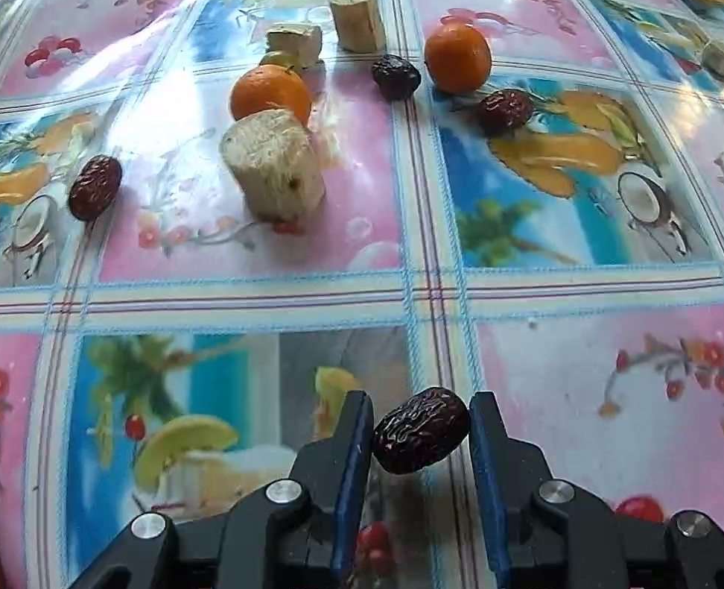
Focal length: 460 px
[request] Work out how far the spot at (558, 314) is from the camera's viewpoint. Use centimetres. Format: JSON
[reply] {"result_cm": 15.8}
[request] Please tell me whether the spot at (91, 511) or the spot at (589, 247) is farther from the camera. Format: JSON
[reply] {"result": "spot at (589, 247)"}
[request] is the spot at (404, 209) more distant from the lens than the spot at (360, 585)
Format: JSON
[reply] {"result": true}
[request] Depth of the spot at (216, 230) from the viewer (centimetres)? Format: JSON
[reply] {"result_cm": 17.7}
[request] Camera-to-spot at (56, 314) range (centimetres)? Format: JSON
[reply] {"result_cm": 16.1}
